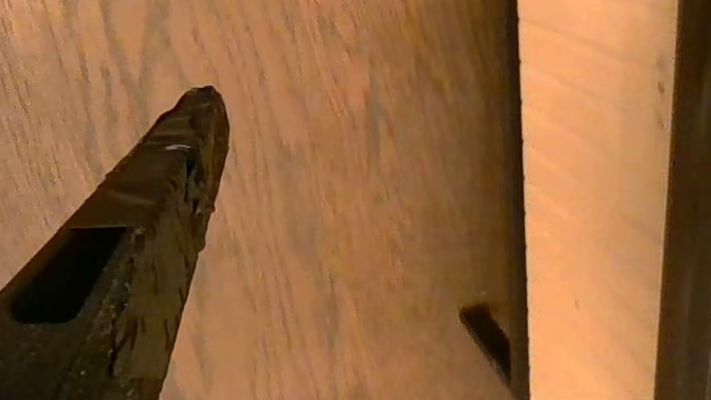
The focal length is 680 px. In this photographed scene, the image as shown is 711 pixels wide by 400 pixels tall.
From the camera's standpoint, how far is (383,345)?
1.740 feet

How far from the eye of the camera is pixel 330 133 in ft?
1.48

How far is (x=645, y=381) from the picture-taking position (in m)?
0.28

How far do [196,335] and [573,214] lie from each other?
11.08 inches

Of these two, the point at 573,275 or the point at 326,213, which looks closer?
the point at 573,275

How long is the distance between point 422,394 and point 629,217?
13.21 inches

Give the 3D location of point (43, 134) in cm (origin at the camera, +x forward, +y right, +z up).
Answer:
(40.4, -17.5, 3.8)

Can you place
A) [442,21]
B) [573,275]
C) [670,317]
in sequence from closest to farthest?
[670,317], [573,275], [442,21]

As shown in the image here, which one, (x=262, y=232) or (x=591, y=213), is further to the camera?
(x=262, y=232)

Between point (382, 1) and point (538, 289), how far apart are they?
20.1 cm

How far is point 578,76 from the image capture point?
27.9cm

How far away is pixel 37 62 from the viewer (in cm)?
38.8

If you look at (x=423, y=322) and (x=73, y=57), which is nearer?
(x=73, y=57)

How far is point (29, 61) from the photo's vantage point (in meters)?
0.39

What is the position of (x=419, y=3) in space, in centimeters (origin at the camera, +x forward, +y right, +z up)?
(43.2, 4.2, 12.6)

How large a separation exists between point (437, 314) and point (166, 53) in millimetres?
278

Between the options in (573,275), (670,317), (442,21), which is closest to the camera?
(670,317)

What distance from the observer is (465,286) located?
0.53m

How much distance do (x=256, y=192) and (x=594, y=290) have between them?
0.752ft

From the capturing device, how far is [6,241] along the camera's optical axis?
16.65 inches

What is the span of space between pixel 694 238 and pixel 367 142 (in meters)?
0.28

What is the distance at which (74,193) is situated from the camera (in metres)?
0.42

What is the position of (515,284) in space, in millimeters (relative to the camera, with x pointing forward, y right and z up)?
(395, 94, -49)
